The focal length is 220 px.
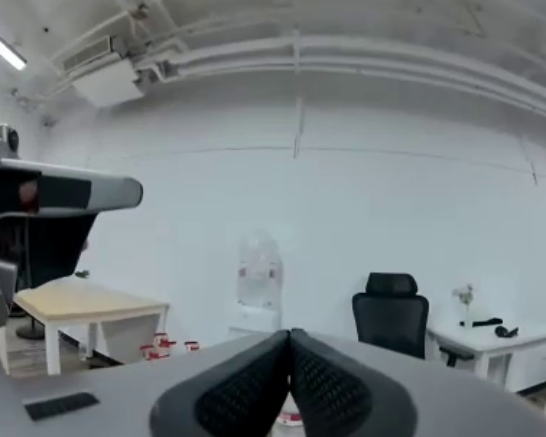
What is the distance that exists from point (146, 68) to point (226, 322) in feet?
7.793

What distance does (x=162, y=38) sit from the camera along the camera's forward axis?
5.681ft

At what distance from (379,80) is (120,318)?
2.963 m

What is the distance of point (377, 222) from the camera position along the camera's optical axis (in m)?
1.500

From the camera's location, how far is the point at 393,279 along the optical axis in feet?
4.308

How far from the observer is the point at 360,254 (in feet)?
4.810

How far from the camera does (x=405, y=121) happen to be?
1.690 meters

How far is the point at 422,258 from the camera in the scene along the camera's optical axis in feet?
4.471

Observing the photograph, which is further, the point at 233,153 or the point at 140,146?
the point at 140,146

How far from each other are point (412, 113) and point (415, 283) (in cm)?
155.8

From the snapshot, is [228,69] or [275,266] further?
[228,69]

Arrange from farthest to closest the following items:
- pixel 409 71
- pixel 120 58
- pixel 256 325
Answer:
pixel 120 58 → pixel 409 71 → pixel 256 325

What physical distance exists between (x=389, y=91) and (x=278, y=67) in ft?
3.674

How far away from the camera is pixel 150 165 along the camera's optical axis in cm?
203.7

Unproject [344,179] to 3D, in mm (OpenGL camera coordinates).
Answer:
(557, 309, -1639)

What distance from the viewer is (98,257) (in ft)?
6.167

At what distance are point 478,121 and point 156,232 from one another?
10.746 feet

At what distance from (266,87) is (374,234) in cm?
177.8

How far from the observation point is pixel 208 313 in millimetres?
1548

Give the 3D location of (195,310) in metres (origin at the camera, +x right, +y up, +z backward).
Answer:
(-0.601, -0.703, -1.571)

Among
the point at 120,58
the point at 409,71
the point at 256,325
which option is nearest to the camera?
the point at 256,325

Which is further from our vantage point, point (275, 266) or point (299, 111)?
point (299, 111)

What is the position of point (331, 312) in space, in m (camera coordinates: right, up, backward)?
(0.397, -0.652, -1.400)
